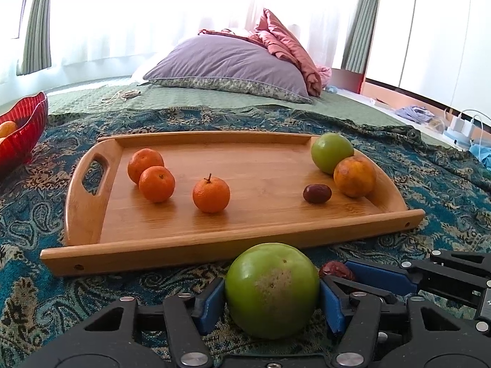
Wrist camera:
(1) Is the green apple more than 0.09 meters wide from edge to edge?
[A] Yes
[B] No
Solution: [B]
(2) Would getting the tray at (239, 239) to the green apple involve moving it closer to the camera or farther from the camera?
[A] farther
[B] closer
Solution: [B]
